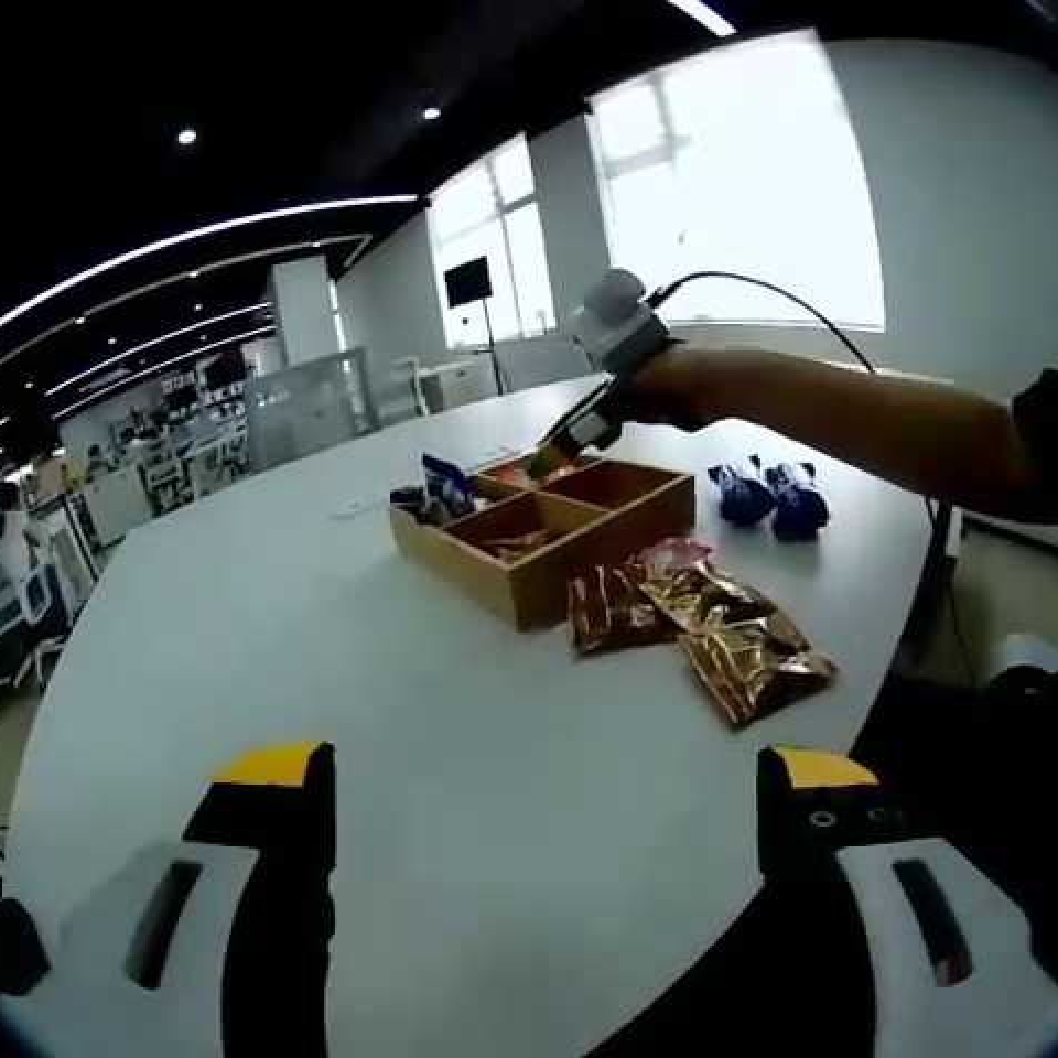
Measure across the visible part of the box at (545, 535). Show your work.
Actual size: about 22.0 cm
Edge pixels: (444, 578), (688, 476)
Size in pixels = sqrt((688 - 444)^2 + (578 - 476)^2) = 264 px
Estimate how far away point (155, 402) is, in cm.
410.4
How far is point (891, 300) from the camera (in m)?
1.50
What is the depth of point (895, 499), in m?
0.38
